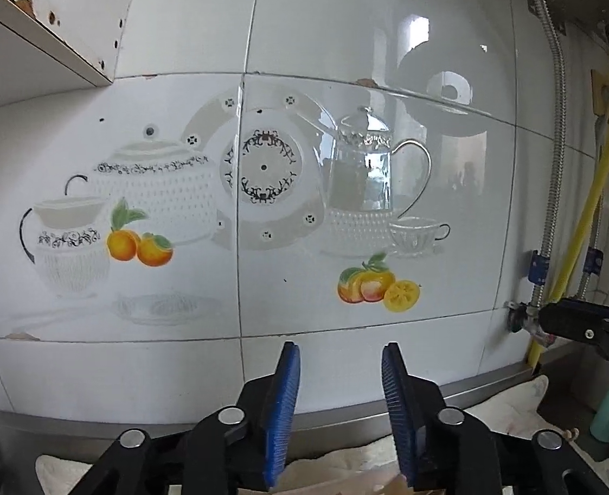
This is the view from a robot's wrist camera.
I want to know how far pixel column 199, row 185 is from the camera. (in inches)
around 11.1 in
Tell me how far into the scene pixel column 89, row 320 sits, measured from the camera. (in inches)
around 11.0 in
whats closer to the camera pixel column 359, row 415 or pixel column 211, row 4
pixel column 211, row 4
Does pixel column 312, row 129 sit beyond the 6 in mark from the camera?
yes
